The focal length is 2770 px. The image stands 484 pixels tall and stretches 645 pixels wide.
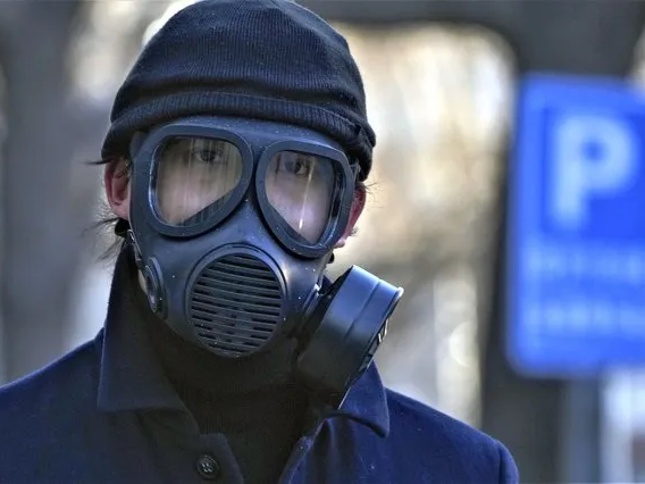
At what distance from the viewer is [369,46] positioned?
23.0 m

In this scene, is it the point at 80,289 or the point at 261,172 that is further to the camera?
the point at 80,289

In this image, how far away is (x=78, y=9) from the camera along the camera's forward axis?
50.6 ft

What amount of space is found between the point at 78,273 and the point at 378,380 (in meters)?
11.3

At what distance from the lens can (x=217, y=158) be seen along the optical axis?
476cm

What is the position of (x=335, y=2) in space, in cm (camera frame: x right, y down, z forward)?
(7, -119, 1381)

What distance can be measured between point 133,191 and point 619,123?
5075 millimetres

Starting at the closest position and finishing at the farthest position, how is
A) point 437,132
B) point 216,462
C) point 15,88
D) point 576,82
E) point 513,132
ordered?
point 216,462 → point 513,132 → point 576,82 → point 15,88 → point 437,132

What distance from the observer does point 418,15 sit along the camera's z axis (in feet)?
46.1

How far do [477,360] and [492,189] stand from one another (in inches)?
35.3

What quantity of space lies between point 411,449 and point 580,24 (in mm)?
8662

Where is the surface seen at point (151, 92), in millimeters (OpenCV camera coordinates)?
(-301, -263, 4888)

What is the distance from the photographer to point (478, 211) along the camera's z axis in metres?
26.7

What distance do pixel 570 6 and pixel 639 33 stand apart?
1.34ft

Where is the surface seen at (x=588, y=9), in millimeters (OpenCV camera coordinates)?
(1288, -1123, 13410)

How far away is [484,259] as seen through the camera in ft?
48.7

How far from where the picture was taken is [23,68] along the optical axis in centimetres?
1526

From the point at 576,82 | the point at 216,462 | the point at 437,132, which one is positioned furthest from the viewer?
the point at 437,132

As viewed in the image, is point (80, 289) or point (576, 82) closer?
point (576, 82)

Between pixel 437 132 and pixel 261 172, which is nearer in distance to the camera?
pixel 261 172

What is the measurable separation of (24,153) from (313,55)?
10.5m

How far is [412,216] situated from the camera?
107ft

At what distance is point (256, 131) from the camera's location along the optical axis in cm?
473
